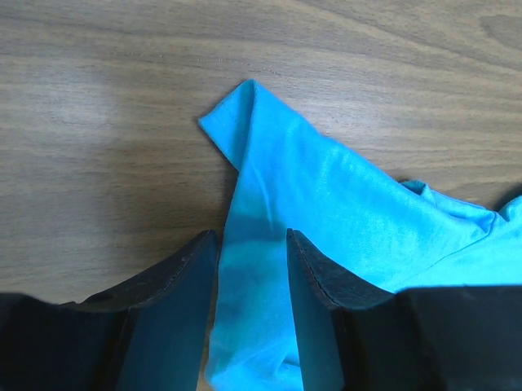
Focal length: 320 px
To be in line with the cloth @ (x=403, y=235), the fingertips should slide 0.08m right.
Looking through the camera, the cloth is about 0.17m away.
